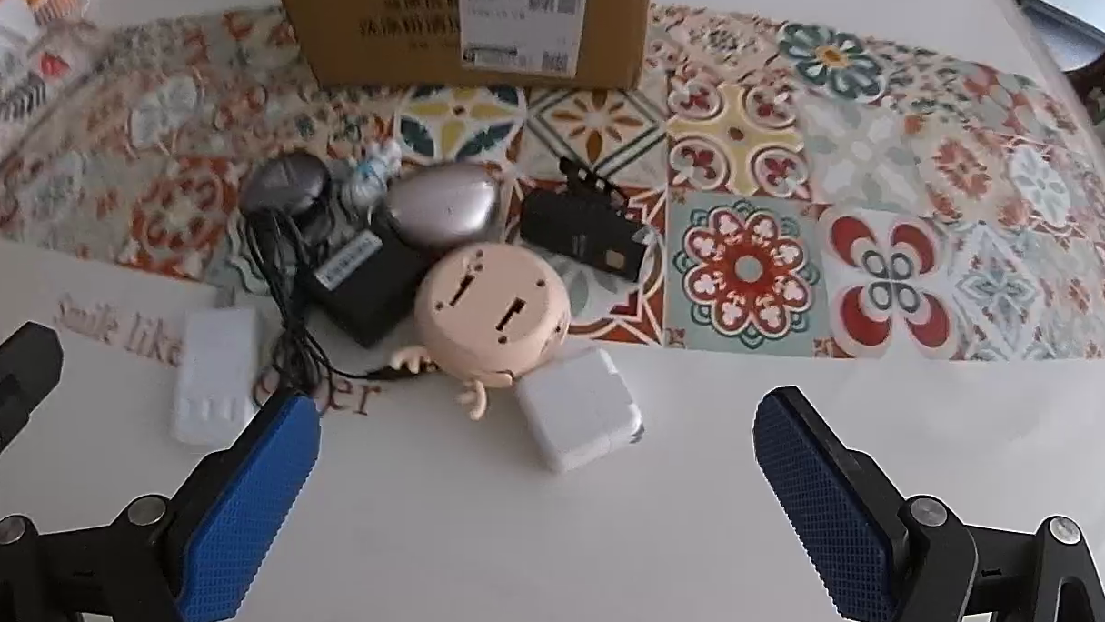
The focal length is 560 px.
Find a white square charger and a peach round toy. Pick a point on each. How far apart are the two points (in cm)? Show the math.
White square charger: pixel (581, 418), depth ≈ 22.8 cm
Peach round toy: pixel (490, 310), depth ≈ 25.1 cm
Gap in the image plane ≈ 5.9 cm
Depth gap = 25.1 − 22.8 = 2.3 cm
Distance = √(gap in the image plane² + depth gap²) = √(5.9² + 2.3²) = 6.3 cm
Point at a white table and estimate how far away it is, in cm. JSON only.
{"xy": [527, 591], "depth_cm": 21.4}
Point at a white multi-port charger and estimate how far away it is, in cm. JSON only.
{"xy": [214, 374], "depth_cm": 25.9}
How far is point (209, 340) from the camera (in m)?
0.270
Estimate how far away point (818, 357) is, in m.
0.264
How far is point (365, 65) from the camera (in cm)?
36.5
